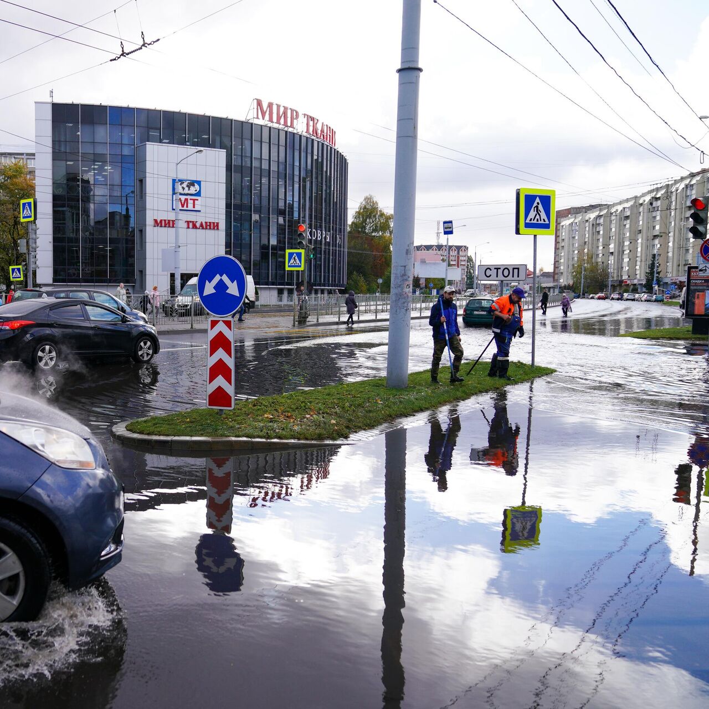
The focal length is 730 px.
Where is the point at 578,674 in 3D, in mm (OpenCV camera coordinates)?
(1049, 1505, 3434)

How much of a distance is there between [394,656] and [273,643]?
0.60 meters

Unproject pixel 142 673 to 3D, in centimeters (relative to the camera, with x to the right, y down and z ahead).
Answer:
(-96, 145, 332)

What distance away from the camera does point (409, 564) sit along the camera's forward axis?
4.78 m

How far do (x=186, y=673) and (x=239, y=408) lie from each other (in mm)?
6295

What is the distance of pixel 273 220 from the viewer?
233 ft

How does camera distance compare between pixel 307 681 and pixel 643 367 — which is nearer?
pixel 307 681

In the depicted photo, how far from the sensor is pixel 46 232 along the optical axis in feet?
194

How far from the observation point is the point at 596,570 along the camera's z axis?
4711 mm

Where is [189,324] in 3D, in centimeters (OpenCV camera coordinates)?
(-703, -129, 3120)

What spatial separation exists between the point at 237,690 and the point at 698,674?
2153 millimetres

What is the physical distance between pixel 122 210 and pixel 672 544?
6091cm

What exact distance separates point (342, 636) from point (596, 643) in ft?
4.29

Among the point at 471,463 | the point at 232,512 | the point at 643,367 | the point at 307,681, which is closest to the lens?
the point at 307,681

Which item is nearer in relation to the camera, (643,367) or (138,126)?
(643,367)

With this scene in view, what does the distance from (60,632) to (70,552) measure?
0.40 meters

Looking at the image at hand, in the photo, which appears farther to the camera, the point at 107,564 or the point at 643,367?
the point at 643,367

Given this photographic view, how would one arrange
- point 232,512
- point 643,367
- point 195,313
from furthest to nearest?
point 195,313
point 643,367
point 232,512

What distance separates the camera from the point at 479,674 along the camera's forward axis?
3424 mm

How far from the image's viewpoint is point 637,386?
14008mm

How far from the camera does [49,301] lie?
14.2 meters

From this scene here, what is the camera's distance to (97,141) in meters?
60.0

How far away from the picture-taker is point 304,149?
74.6 m
